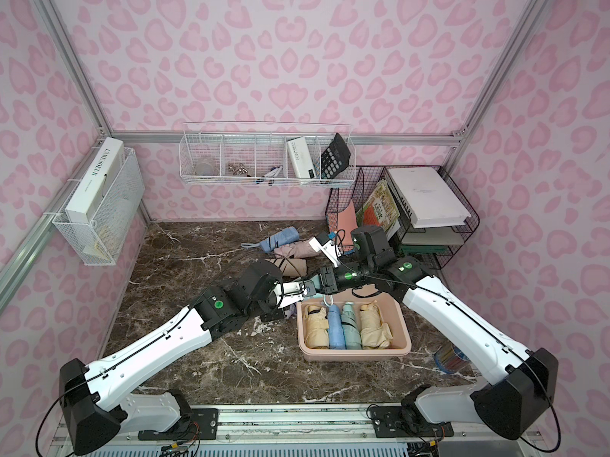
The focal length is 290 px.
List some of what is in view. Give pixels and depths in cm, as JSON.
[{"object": "black wire desk organizer", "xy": [434, 247], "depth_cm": 99.2}, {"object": "black calculator", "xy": [334, 159], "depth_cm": 93.6}, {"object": "white paper stack", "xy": [429, 202], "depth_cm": 94.3}, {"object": "small white box", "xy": [300, 152], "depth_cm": 92.9}]
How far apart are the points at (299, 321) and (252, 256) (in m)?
0.393
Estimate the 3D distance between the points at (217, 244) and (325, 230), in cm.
45.0
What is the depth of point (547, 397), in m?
0.420
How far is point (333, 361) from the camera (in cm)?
84.6
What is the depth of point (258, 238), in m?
1.170
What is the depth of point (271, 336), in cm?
90.4
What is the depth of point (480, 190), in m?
0.934
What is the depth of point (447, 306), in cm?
48.1
